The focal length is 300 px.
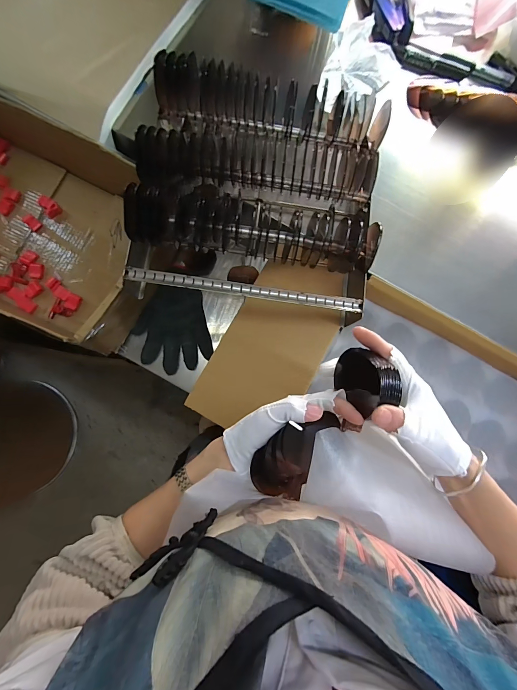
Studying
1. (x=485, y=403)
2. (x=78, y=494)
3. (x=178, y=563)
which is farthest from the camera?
(x=78, y=494)

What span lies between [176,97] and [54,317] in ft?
1.338

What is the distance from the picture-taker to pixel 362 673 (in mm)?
140

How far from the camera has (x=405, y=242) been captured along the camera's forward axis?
1.069 metres

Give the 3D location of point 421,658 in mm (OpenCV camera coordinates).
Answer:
(74, 141, 136)

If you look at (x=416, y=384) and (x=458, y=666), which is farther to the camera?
(x=416, y=384)

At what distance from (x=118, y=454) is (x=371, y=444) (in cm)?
123.0

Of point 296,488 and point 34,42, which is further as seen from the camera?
point 34,42

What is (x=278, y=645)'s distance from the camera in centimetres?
15.9

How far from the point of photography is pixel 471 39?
0.545 m

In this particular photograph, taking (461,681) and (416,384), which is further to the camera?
(416,384)

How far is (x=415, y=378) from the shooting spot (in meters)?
0.270

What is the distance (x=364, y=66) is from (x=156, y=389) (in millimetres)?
1181

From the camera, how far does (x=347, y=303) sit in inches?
15.27

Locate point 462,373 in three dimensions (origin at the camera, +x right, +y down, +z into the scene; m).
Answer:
(0.341, 0.048, 0.505)

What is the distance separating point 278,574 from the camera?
0.555 ft

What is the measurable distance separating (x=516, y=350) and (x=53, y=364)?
1650mm

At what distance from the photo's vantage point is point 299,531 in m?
0.204

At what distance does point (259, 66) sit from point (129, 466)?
1345mm

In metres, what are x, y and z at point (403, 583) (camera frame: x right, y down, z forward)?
(0.085, 0.140, 0.177)

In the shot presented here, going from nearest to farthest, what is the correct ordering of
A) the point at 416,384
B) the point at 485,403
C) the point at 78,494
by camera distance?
the point at 416,384
the point at 485,403
the point at 78,494

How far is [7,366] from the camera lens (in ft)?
3.969

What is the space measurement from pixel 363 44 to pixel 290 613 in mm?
743
